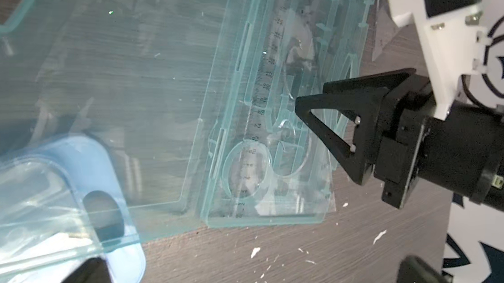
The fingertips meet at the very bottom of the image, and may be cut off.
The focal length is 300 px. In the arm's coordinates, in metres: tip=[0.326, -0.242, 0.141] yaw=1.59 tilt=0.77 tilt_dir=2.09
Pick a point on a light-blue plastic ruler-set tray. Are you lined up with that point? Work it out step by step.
Light-blue plastic ruler-set tray: pixel (115, 128)
Spot straight below the gripper: (116, 172)
Error right in the image ~ 0.000 m
Error up in the image ~ 0.026 m
Image right, in the arm's axes = (cos(yaw), sin(yaw)) = (cos(1.59), sin(1.59)) = (-0.019, 1.000)
Image up, in the arm's axes = (-sin(yaw), cos(yaw)) = (-1.000, -0.019)
Move = error right * image right + error up * image up = 0.000 * (-0.019, 1.000) + 0.026 * (-1.000, -0.019) = (-0.026, 0.000) m
New position = tip + move = (0.326, -0.242) + (-0.026, 0.000) = (0.300, -0.242) m
Length of the move = sqrt((-0.026)**2 + 0.000**2) = 0.026 m
Lined up (within 0.02 m)? 0.026 >= 0.02, so no
